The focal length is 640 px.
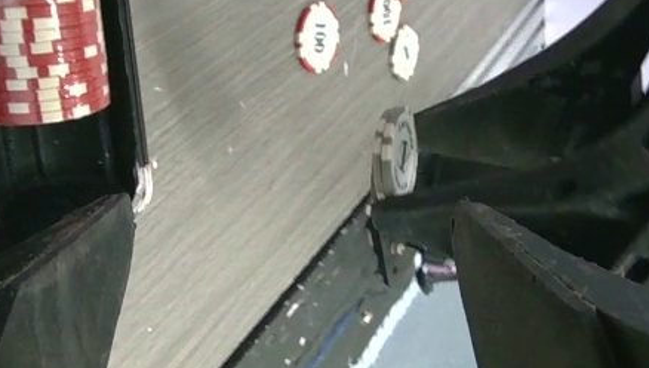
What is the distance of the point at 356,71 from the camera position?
40.8 centimetres

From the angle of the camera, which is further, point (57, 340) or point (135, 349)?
point (135, 349)

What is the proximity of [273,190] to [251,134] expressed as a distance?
0.132 feet

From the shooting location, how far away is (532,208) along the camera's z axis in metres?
0.202

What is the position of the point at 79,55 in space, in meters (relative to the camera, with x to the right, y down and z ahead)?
(-0.072, -0.037, 0.182)

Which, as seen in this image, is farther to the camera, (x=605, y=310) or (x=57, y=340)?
(x=57, y=340)

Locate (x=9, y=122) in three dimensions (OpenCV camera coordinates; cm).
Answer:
(-9.1, -1.8, 18.0)

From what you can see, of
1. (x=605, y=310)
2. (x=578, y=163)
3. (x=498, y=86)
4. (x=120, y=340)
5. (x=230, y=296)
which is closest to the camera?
(x=605, y=310)

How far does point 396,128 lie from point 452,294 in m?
0.423

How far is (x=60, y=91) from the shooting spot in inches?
7.09

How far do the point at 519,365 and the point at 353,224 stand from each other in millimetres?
338

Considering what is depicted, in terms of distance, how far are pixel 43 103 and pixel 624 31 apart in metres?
0.183

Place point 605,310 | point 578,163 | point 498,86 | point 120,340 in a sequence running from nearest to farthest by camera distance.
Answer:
point 605,310
point 578,163
point 498,86
point 120,340

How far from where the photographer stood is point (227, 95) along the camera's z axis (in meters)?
0.311

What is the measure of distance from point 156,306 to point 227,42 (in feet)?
0.422

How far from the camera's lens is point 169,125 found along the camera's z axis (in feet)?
0.930

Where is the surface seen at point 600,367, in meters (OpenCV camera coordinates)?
(0.032, 0.021, 0.078)

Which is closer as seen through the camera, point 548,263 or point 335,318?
point 548,263

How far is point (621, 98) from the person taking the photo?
0.753ft

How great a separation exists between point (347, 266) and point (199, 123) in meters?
0.186

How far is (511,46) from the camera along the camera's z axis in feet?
2.161

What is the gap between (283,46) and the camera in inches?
13.39

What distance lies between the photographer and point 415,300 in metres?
0.556
